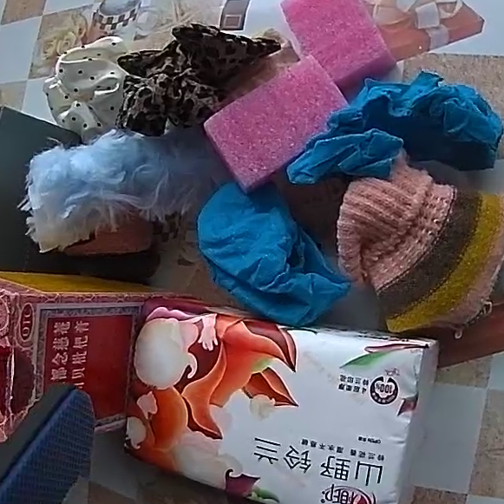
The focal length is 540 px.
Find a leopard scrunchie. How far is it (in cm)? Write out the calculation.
Pixel: (190, 75)
Edges: (117, 113), (263, 37)
Size in pixels = √((263 - 117)² + (113 - 37)²) = 165 px
True size ≈ 8.7 cm
Depth = focal length · true size / size in pixels = 540 · 8.7 / 165 = 28.5 cm
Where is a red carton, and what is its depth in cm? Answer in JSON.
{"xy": [21, 353], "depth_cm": 20.0}
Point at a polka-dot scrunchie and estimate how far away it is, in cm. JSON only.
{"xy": [86, 88], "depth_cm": 32.4}
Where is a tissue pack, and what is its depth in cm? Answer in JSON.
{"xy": [290, 414], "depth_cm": 23.7}
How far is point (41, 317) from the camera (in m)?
0.211
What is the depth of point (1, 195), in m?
0.286
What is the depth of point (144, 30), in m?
0.369
